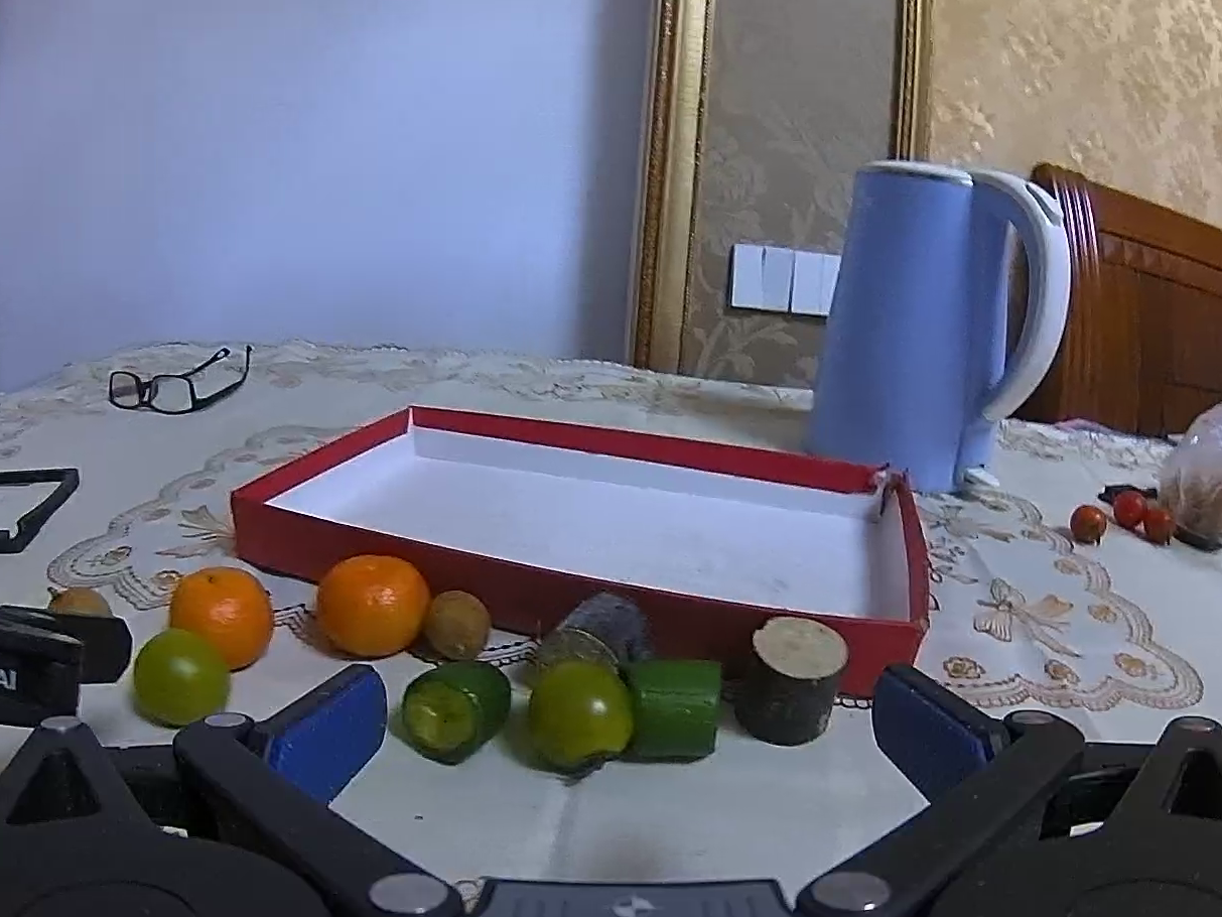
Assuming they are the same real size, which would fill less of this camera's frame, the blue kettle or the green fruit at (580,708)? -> The blue kettle
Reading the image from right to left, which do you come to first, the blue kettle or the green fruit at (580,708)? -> The blue kettle
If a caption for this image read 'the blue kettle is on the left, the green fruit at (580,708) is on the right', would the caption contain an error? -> Yes
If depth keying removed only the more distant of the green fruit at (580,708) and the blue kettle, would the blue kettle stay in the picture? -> No
